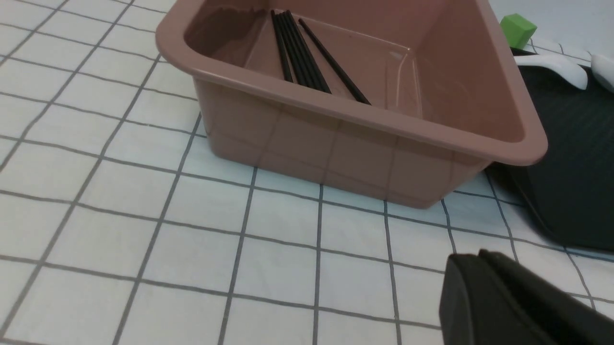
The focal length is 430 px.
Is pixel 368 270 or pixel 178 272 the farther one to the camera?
pixel 368 270

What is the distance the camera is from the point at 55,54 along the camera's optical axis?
0.332 meters

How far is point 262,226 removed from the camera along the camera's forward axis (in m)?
0.267

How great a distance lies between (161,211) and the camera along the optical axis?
257 mm

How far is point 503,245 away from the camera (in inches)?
12.19

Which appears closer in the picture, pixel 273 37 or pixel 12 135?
pixel 12 135

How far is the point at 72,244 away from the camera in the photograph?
0.753 feet

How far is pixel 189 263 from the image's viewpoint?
0.238m

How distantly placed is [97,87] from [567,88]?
49.2 centimetres

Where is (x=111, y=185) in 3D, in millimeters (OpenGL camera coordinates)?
(-119, -4, -262)

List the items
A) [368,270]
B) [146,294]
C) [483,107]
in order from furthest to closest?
[483,107] > [368,270] > [146,294]

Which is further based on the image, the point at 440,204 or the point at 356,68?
the point at 356,68

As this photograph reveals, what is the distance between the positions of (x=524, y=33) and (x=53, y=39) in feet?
1.648

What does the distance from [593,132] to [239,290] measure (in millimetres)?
406

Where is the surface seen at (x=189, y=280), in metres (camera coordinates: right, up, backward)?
(-0.064, -0.055, -0.232)

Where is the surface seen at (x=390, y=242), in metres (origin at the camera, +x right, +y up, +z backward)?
(0.053, -0.042, -0.284)

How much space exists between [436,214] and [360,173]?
0.073m

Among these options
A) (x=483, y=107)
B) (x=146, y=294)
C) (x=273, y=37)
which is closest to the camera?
(x=146, y=294)

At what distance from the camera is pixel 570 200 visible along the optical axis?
35.3cm

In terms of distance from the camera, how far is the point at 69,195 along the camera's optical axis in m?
0.249

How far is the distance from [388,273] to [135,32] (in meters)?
0.292

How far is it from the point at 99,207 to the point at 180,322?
86 mm

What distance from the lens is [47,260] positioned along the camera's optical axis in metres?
0.221
